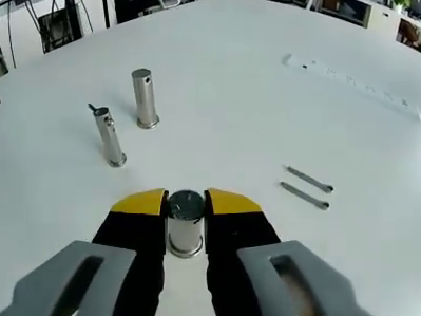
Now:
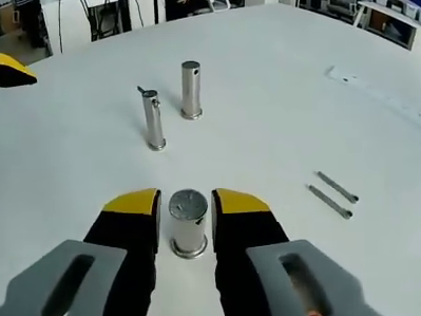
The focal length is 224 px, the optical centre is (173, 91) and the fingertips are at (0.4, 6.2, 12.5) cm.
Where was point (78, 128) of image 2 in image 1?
[38, 151]
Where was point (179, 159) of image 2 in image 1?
[140, 172]
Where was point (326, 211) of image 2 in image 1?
[302, 205]
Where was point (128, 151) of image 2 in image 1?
[88, 170]
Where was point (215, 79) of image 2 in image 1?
[170, 81]
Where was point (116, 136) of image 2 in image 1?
[75, 156]
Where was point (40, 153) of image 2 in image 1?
[7, 181]
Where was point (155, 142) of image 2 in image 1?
[115, 158]
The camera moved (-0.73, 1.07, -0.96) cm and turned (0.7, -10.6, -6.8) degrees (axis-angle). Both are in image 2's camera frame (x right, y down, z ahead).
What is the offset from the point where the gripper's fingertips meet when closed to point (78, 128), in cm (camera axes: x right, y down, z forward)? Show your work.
Same point in image 1: (38, 151)
Lens distortion: too large to triangulate
Depth: about 25.0 cm
Right of the camera: about -11.5 cm
Down from the camera: about 4.5 cm
Offset = (right, down, depth) - fingertips = (-11.5, 4.5, 25.0) - (0.4, 6.2, 12.5) = (-11.9, -1.7, 12.5) cm
Would the fingertips close on that exact spot? no
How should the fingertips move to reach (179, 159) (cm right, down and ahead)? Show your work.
Same point in image 1: (140, 172)
Lens distortion: too large to triangulate
Depth: about 20.7 cm
Right of the camera: about 0.6 cm
Down from the camera: about 6.5 cm
Offset = (right, down, depth) - fingertips = (0.6, 6.5, 20.7) - (0.4, 6.2, 12.5) = (0.2, 0.3, 8.2) cm
Would the fingertips close on that exact spot? no
